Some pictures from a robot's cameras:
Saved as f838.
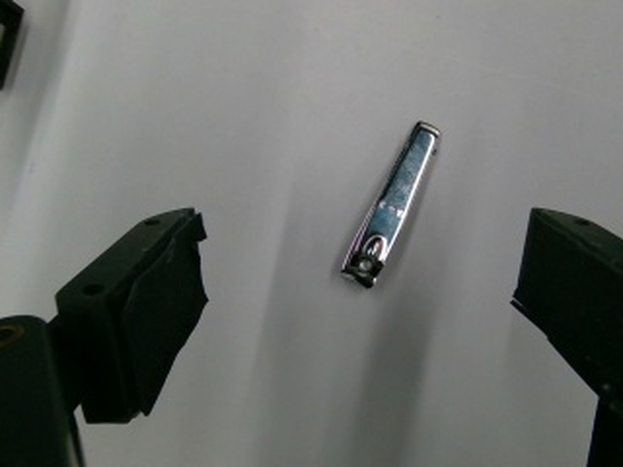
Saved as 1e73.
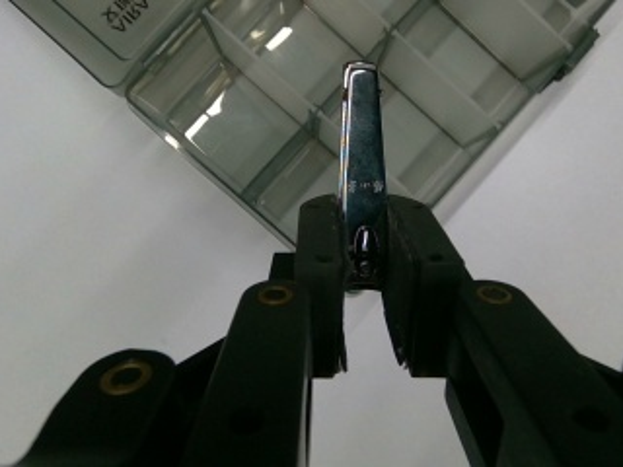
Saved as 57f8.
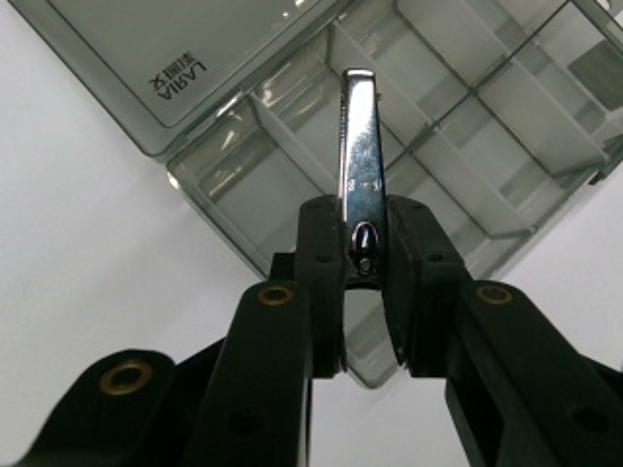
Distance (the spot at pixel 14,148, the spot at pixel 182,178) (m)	0.103
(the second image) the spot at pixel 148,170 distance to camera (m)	0.217
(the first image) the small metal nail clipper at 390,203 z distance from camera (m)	0.132
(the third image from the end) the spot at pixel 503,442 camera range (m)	0.135
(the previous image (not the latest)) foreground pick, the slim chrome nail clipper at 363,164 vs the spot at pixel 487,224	slim chrome nail clipper at 363,164
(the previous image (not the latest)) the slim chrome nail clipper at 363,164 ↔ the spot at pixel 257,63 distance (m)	0.106
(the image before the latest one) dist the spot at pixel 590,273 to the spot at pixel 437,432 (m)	0.120
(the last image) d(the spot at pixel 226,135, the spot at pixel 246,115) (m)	0.014
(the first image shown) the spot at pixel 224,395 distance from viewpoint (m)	0.136
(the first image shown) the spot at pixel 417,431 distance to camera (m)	0.135
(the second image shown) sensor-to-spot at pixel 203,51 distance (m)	0.211
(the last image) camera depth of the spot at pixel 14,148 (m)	0.220
